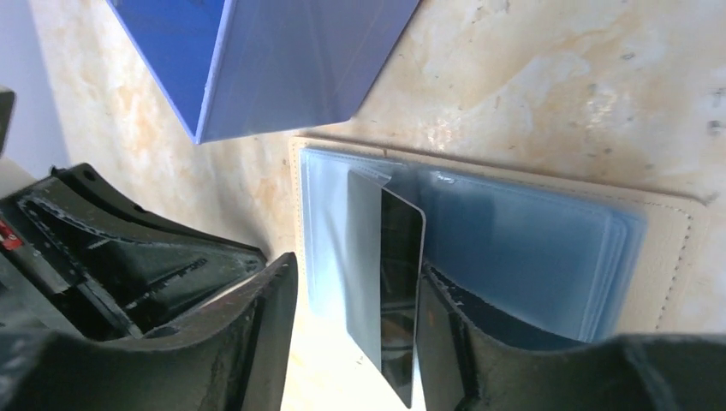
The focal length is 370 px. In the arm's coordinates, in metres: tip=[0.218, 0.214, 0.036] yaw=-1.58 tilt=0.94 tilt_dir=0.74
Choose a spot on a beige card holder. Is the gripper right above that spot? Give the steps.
Beige card holder: at (676, 216)
Where the gripper would land: (364, 254)
Error right in the picture ~ 0.095 m
Error up in the picture ~ 0.031 m
Picture right, in the arm's axes = (cos(yaw), sin(yaw)) = (cos(-1.58), sin(-1.58)) = (-0.009, -1.000)
Picture up, in the arm's axes = (-sin(yaw), cos(yaw)) = (1.000, -0.009)
Move = error right * picture right + error up * picture up = 0.095 * (-0.009, -1.000) + 0.031 * (1.000, -0.009) = (0.030, -0.095) m
Target = tip + move = (0.218, 0.214) + (0.030, -0.095) = (0.248, 0.119) m
Length of the move = sqrt(0.030**2 + (-0.095)**2) = 0.100 m
Lined up (within 0.02 m)? 0.100 >= 0.02, so no
